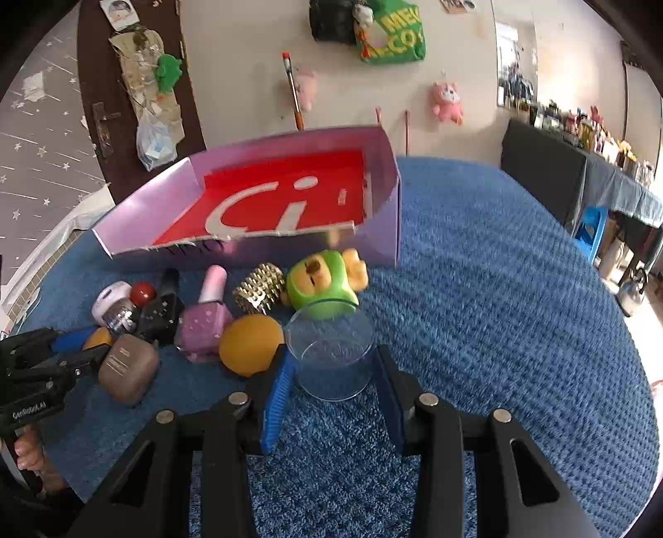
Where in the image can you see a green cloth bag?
[392, 35]

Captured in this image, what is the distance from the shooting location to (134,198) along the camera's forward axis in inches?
9.59

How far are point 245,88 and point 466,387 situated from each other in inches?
62.20

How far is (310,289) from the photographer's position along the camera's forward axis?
0.452ft

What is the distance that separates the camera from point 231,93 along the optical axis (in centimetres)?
104.7

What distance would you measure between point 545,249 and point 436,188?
15.4 cm

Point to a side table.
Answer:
[580,182]

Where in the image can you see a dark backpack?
[331, 18]

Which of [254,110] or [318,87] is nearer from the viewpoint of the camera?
[318,87]

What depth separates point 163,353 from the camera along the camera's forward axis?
5.79 inches

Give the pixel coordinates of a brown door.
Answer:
(103, 66)

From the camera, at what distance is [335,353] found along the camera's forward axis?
10.9 cm

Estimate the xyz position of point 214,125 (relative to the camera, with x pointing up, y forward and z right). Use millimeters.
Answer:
(988, 1192, -719)

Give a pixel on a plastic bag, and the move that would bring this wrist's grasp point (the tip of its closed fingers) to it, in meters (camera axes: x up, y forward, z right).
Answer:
(155, 140), offset (0.675, 0.635, -0.770)

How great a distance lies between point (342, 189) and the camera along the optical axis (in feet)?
0.930

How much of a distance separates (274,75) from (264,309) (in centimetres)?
144.0

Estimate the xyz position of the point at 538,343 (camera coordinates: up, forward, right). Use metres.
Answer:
(-0.035, 0.117, 0.129)

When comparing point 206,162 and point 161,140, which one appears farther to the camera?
point 161,140

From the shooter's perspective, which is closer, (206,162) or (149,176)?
(206,162)

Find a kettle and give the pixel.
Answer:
(632, 291)

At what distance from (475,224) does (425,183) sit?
10.9 cm

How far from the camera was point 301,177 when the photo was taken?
0.328 metres

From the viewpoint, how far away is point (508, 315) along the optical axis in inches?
5.40
